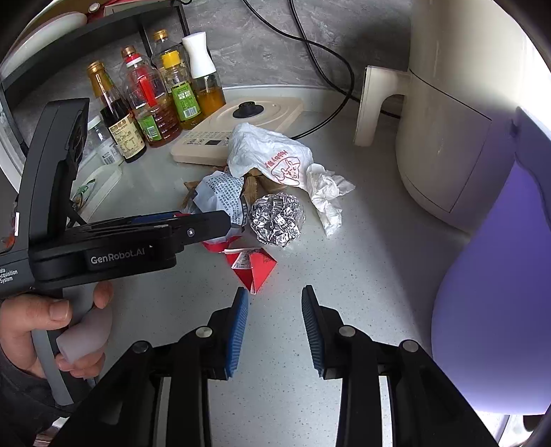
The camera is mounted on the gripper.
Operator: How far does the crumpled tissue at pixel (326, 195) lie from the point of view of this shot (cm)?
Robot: 20.0
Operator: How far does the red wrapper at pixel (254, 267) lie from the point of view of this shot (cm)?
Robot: 16.8
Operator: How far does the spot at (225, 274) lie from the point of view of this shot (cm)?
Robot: 19.3
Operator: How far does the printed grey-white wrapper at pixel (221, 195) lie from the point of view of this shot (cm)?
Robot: 17.7
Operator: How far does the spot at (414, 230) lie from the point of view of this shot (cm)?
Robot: 19.3
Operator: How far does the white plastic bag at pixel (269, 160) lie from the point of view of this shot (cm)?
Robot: 20.0
